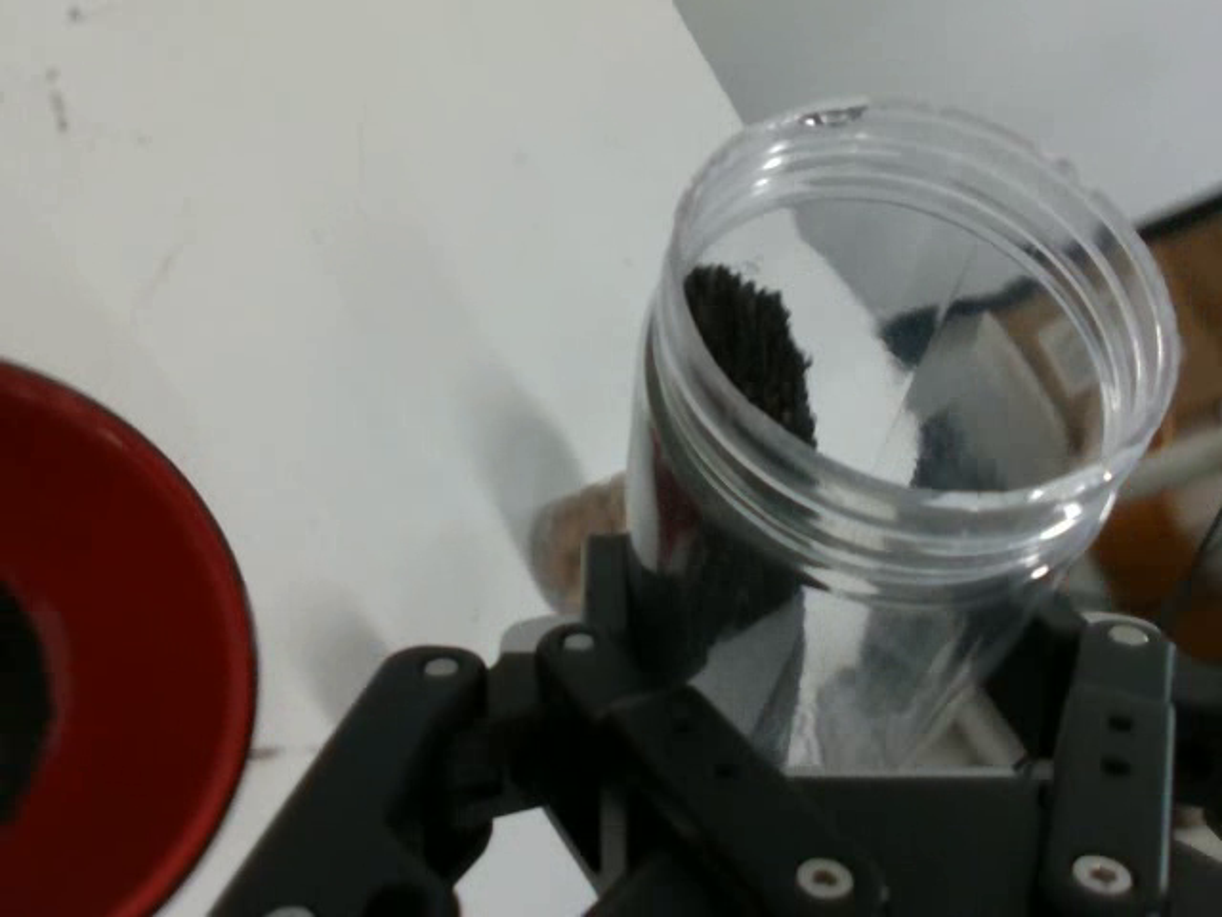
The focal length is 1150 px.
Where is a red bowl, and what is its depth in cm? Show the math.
Location: (117, 558)
Edges: (41, 639), (251, 639)
Size in the image = 251 - 41 = 210 px
Real size ~ 6.3 cm
Distance = focal length * real size / size in the image = 1150 * 6.3 / 210 = 34.5 cm
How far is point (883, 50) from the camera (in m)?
0.843
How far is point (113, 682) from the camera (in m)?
0.332
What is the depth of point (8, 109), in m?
0.393
